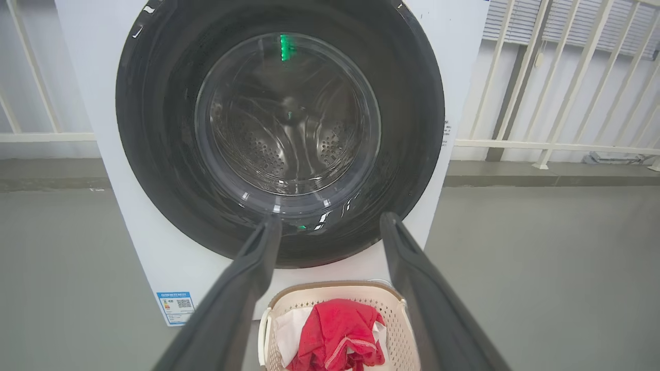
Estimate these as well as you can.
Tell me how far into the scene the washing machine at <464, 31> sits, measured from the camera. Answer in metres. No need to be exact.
The washing machine at <464, 31> sits about 0.37 metres away.
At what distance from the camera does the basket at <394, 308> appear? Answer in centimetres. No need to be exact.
It's 53 centimetres away.
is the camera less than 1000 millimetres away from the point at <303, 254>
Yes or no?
Yes.
